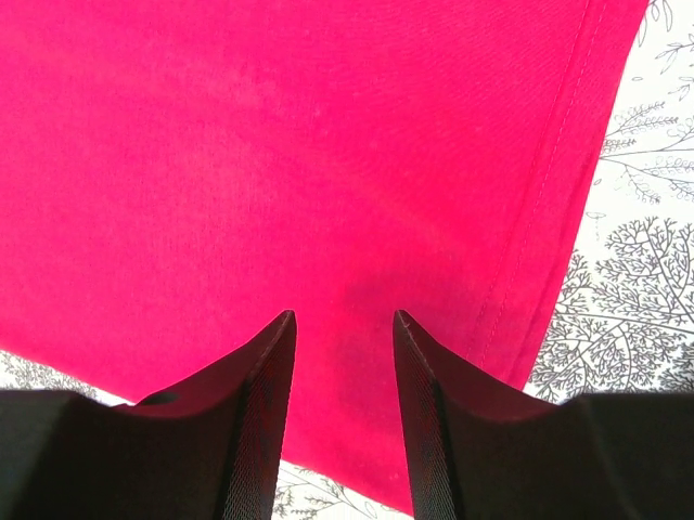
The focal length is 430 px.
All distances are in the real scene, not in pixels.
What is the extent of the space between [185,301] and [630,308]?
20.1 centimetres

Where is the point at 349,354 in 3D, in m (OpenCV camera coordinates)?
(0.001, 0.043, 0.202)

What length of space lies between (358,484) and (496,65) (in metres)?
0.206

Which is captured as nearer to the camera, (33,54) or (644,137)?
(644,137)

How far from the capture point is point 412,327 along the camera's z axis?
0.404 ft

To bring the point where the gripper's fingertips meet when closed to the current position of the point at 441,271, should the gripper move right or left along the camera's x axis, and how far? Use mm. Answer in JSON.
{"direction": "right", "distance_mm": 41}

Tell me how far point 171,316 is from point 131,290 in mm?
27

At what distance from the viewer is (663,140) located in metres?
0.143

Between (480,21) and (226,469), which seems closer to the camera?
(226,469)

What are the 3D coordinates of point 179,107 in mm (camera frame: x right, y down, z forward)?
(-76, -71, 191)

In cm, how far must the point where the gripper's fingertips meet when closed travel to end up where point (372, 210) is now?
5.3

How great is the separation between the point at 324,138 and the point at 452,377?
0.121 m

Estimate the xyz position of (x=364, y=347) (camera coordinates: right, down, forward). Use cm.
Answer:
(0.8, 3.8, 19.8)

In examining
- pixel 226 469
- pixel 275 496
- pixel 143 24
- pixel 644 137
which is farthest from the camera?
pixel 275 496

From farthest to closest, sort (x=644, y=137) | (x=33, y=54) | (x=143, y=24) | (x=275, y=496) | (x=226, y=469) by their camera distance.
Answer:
(x=275, y=496) > (x=33, y=54) > (x=143, y=24) > (x=644, y=137) > (x=226, y=469)

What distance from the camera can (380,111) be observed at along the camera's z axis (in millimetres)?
167

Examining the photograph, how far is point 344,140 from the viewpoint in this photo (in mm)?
174

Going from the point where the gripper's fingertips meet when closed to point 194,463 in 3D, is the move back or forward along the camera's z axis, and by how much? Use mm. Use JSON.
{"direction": "back", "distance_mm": 94}

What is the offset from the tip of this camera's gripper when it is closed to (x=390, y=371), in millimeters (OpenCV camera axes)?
(22, 30, 49)

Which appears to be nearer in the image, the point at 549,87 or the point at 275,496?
the point at 549,87

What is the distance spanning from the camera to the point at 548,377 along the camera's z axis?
0.178 m

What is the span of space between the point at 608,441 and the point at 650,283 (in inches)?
6.11

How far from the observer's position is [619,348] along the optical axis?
0.166m

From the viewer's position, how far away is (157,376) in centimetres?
24.0

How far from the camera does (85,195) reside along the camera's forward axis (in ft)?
0.723

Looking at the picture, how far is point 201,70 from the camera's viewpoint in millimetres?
183
